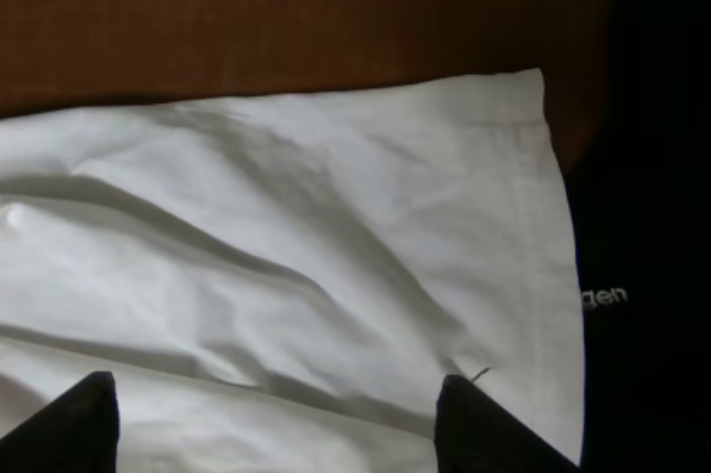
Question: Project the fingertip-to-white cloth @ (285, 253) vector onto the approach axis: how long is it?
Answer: ~6.4 in

